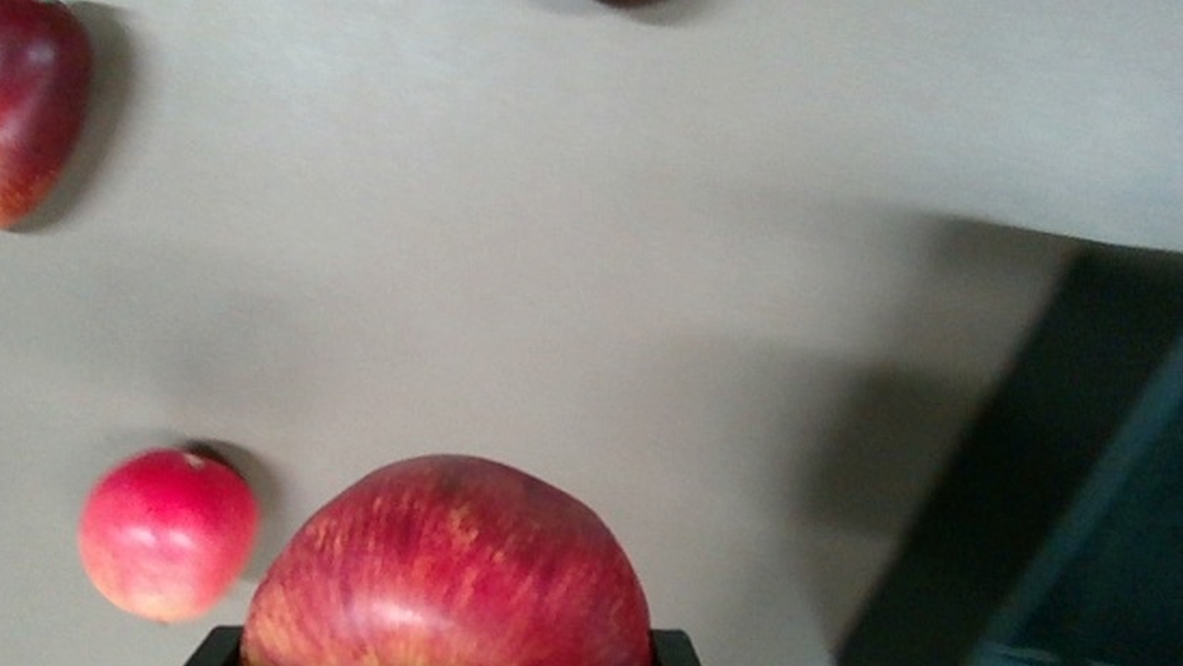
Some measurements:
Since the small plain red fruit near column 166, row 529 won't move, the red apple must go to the left in the image to meet it.
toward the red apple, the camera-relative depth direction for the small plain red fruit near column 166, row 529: closer
